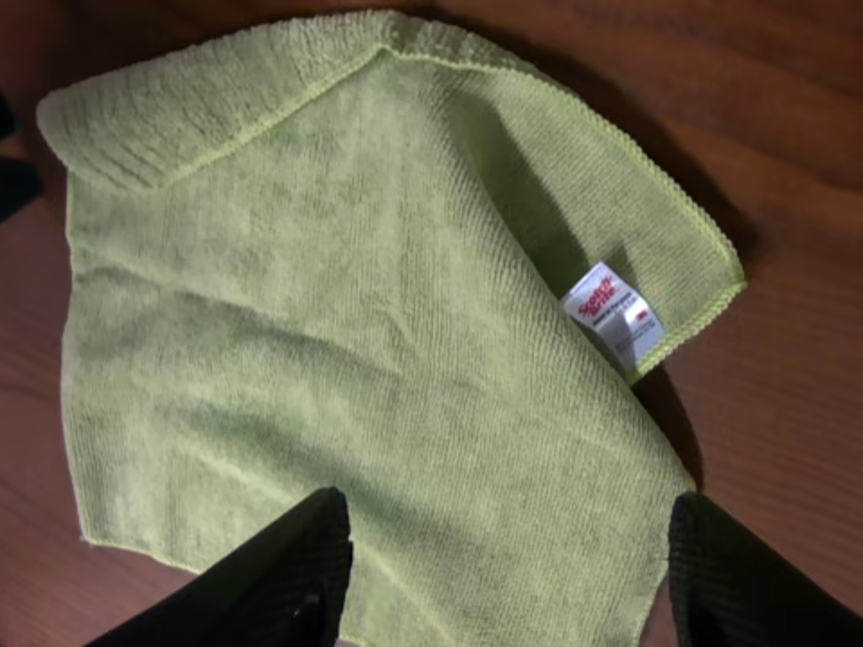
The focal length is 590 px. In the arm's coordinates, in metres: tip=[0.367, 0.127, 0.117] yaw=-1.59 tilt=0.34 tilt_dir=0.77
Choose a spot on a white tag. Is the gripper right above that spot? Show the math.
White tag: at (604, 304)
Where the gripper would land: (588, 357)
Gap right in the image ≈ 0.006 m
Gap up in the image ≈ 0.018 m
Image right, in the arm's axes = (cos(yaw), sin(yaw)) = (cos(-1.59), sin(-1.59)) = (-0.019, -1.000)
Image up, in the arm's axes = (-sin(yaw), cos(yaw)) = (1.000, -0.019)
Move = gap right * image right + gap up * image up = 0.006 * (-0.019, -1.000) + 0.018 * (1.000, -0.019) = (0.018, -0.006) m
Goal = tip + move = (0.367, 0.127) + (0.018, -0.006) = (0.385, 0.121) m
Distance to move = sqrt(0.018^2 + (-0.006)^2) = 0.019 m
Lined up (within 0.02 m)? 0.019 < 0.02, so yes
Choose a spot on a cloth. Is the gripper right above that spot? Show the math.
Cloth: at (353, 194)
Where the gripper would land: (588, 357)
Gap right in the image ≈ -0.090 m
Gap up in the image ≈ 0.056 m
Image right, in the arm's axes = (cos(yaw), sin(yaw)) = (cos(-1.59), sin(-1.59)) = (-0.019, -1.000)
Image up, in the arm's axes = (-sin(yaw), cos(yaw)) = (1.000, -0.019)
Move = gap right * image right + gap up * image up = -0.090 * (-0.019, -1.000) + 0.056 * (1.000, -0.019) = (0.058, 0.089) m
Goal = tip + move = (0.367, 0.127) + (0.058, 0.089) = (0.425, 0.216) m
Distance to move = sqrt(0.058^2 + 0.089^2) = 0.106 m
Lined up (within 0.02 m)? 0.106 >= 0.02, so no
